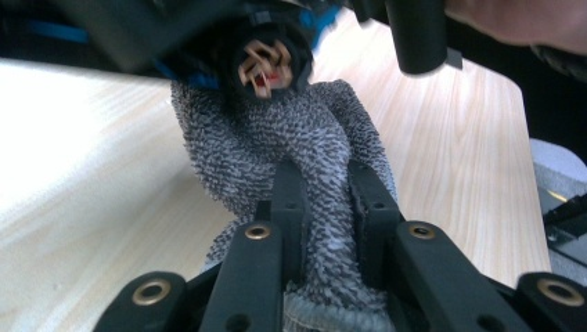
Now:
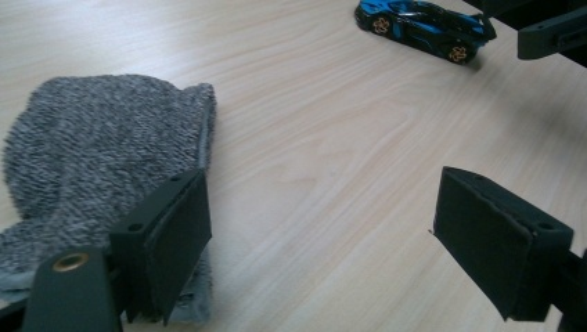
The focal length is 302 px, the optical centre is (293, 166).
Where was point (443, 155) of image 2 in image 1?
hidden
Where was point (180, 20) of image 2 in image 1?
out of view
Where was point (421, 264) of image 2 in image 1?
out of view
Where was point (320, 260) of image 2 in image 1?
out of view
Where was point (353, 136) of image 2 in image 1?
[113, 202]
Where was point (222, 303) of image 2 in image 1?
out of view
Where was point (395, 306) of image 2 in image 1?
out of view
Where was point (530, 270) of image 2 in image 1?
on the gripper
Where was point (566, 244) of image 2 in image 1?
on the gripper
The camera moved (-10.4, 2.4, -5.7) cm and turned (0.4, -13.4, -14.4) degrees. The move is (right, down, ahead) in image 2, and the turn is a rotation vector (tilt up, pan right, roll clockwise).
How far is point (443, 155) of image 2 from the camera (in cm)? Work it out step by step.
Match in image 1: hidden, so can't triangulate
Estimated depth ~ 23.9 cm
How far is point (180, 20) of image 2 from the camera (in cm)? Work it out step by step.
Match in image 1: out of view, so can't triangulate
Estimated depth ~ 27.7 cm
